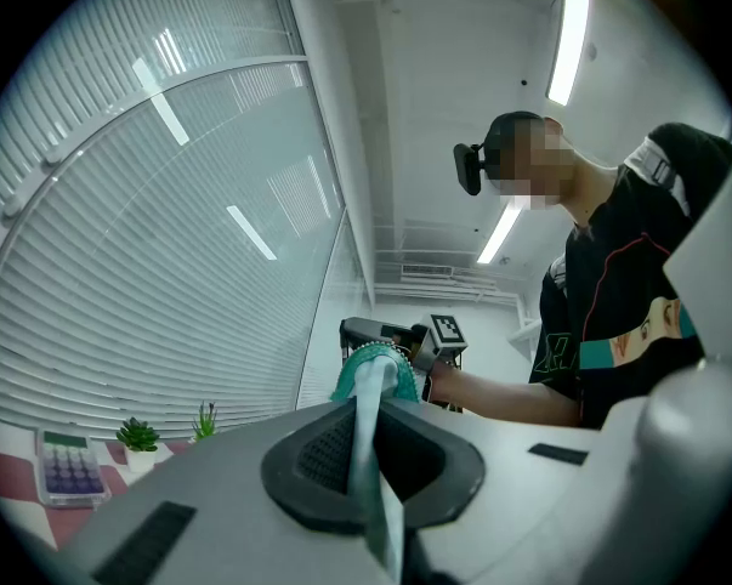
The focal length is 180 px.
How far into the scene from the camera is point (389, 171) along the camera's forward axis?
2.135 m

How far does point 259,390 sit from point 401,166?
2503 mm

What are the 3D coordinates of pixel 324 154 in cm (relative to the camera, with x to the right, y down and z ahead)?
(-26.1, -89.5, 102.4)

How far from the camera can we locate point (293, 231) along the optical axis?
791 mm

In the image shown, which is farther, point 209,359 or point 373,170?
point 373,170

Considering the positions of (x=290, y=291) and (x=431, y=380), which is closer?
(x=431, y=380)

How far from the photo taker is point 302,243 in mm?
881

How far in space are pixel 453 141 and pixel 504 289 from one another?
9.050ft

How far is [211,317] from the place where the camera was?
0.413 meters

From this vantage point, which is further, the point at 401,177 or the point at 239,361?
the point at 401,177

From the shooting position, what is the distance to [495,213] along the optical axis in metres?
2.264

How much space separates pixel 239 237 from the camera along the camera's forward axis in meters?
0.501

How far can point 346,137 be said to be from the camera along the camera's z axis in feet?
4.270

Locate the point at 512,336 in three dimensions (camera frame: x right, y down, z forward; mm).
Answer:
(2663, 772, 2767)

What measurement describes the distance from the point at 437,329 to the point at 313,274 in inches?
34.22

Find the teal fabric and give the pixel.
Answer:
(368, 441)

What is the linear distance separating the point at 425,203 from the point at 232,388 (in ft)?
9.120

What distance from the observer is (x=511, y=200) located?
4.991ft
